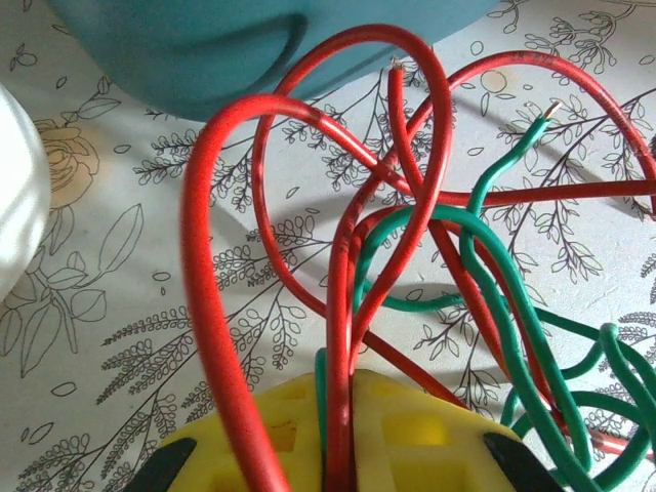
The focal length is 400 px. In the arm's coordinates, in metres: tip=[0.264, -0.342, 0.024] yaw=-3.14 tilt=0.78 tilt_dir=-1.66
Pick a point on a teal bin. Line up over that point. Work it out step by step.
Teal bin: pixel (186, 56)
Spot straight below the gripper: (336, 392)
Offset right in the image ≈ -0.034 m
Offset up in the image ≈ 0.067 m
Image right, in the arm's axes = (cos(yaw), sin(yaw)) = (cos(-3.14), sin(-3.14)) = (-1.000, -0.002)
Image up, in the arm's axes = (-sin(yaw), cos(yaw)) = (0.002, -1.000)
Move = offset right × image right + offset up × image up = -0.034 × (-1.000, -0.002) + 0.067 × (0.002, -1.000) = (0.034, -0.067) m
Target = tip + move = (0.264, -0.342) + (0.034, -0.067) = (0.298, -0.409) m
Distance to move = √(0.034² + (-0.067)²) = 0.075 m
Lined up already (within 0.02 m)? 0.075 ≥ 0.02, so no
